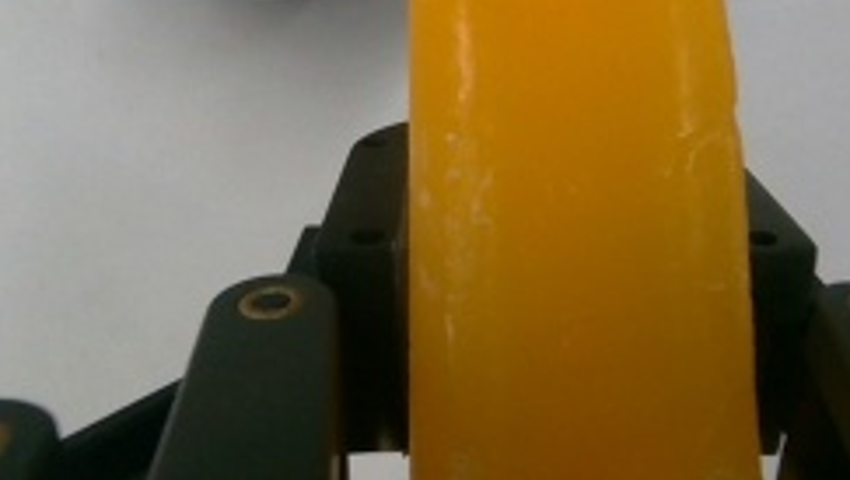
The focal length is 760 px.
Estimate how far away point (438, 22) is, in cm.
7.8
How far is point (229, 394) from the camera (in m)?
0.064
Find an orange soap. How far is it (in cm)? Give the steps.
Location: (582, 355)
Opposite edges: (411, 206), (743, 206)
Size in pixels = 743 - 411 = 332 px
Physical size ≈ 3.3 cm
Distance = focal length × physical size / size in pixels = 760 × 3.3 / 332 = 7.6 cm
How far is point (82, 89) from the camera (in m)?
0.205
